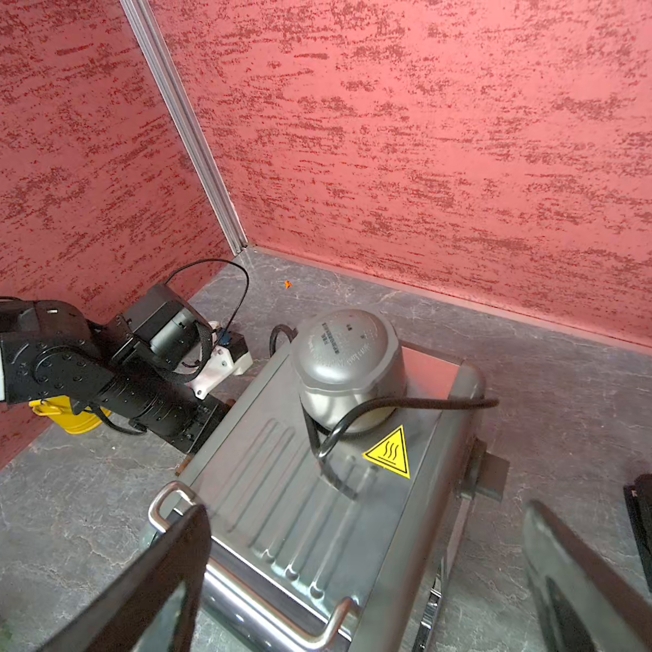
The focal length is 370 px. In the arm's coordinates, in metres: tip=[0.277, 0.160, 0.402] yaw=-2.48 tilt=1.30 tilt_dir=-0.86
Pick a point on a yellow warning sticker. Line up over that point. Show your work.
Yellow warning sticker: at (386, 453)
Going straight down, the gripper lands at: (404, 631)
Offset right in the image ≈ -0.004 m
Offset up in the image ≈ 0.081 m
Image right, in the arm's axes = (cos(yaw), sin(yaw)) = (cos(-2.48), sin(-2.48)) = (-0.789, -0.614)
Image up, in the arm's axes = (-sin(yaw), cos(yaw)) = (0.614, -0.789)
Move = offset right × image right + offset up × image up = -0.004 × (-0.789, -0.614) + 0.081 × (0.614, -0.789) = (0.053, -0.061) m
New position = tip + move = (0.277, 0.160) + (0.053, -0.061) = (0.330, 0.099) m
Length of the move = √(0.053² + (-0.061)²) = 0.081 m
Already lined up (within 0.02 m)? 0.081 ≥ 0.02, so no
